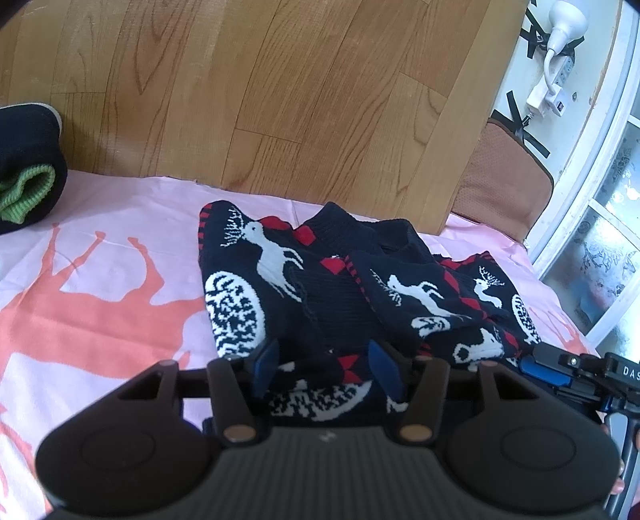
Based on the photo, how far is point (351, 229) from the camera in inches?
12.37

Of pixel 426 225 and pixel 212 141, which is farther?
pixel 426 225

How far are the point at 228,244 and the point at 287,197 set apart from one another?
0.750 feet

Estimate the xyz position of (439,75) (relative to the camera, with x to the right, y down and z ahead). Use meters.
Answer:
(0.167, -0.291, 0.350)

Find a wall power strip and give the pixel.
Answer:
[556, 80]

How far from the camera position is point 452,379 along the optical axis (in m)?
0.091

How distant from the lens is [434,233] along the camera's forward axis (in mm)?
523

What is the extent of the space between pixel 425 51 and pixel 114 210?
436 millimetres

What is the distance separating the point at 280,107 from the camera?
1.096 feet

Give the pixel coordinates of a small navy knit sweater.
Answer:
[332, 296]

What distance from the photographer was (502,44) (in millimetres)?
325

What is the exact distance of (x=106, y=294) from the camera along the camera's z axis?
0.162 metres

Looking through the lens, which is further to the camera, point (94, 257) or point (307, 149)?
point (307, 149)

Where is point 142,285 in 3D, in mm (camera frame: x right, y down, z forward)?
(-127, 8, 183)

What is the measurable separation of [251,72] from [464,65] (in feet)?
1.037

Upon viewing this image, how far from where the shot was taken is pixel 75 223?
19.8 centimetres

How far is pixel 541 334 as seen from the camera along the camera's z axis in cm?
37.1

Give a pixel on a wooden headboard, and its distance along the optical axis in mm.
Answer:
[280, 88], 318 mm

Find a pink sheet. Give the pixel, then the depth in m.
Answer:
[100, 304], 0.153 m

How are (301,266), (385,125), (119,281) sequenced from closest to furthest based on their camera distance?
(119,281) < (301,266) < (385,125)

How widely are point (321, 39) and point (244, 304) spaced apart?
0.330 meters

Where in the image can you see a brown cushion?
[504, 176]
